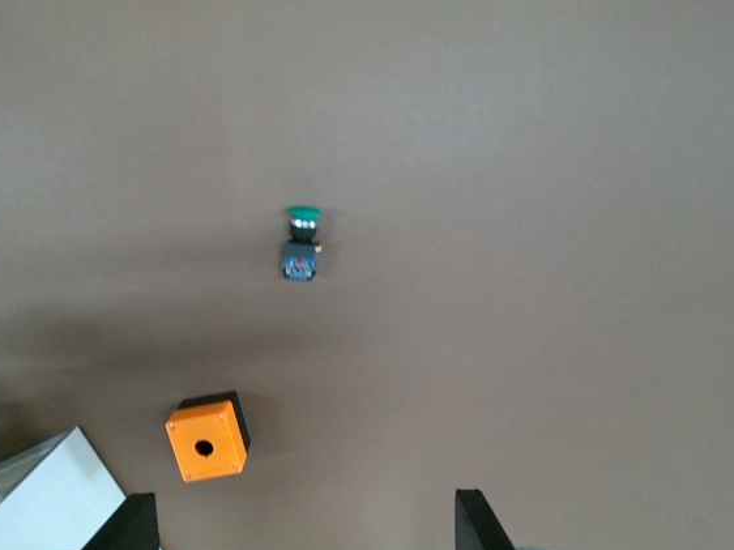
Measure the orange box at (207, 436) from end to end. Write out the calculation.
Real size ≈ 9.5 cm
Opposite edges: (201, 398), (215, 476)
Size in the image = √((215 - 201)² + (476 - 398)²) = 79 px
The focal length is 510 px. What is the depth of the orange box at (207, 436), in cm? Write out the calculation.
Depth = focal length · real size / size in the image = 510 · 9.5 / 79 = 61.3 cm
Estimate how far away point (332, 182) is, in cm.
55.8
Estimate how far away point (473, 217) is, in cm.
56.7
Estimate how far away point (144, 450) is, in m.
0.653
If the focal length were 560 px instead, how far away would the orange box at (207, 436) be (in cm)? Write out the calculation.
Depth = focal length · real size / size in the image = 560 · 9.5 / 79 = 67.3 cm
